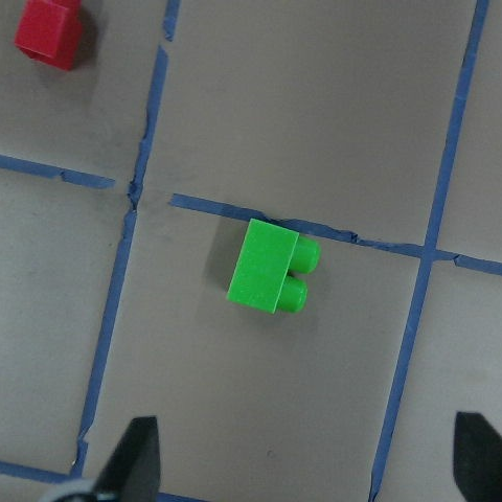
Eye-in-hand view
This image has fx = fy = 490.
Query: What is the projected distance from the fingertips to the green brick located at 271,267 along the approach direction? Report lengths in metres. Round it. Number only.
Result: 0.20
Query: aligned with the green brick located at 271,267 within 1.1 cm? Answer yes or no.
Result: no
